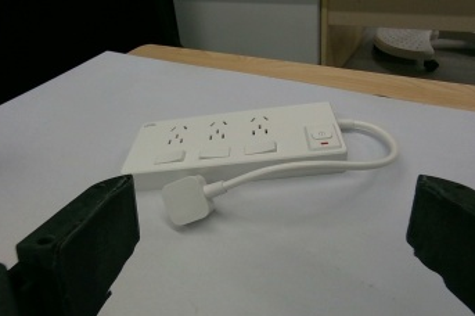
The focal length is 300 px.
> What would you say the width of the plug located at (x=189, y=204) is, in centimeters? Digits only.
3.6
